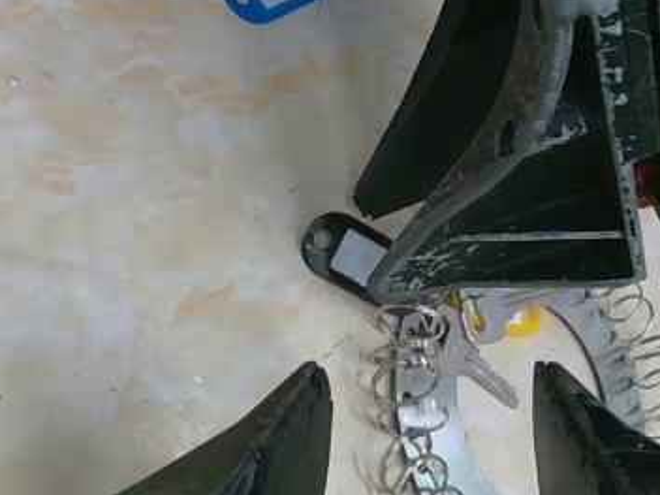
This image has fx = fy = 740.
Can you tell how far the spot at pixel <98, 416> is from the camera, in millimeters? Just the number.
188
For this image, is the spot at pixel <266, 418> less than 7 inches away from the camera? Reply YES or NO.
YES.
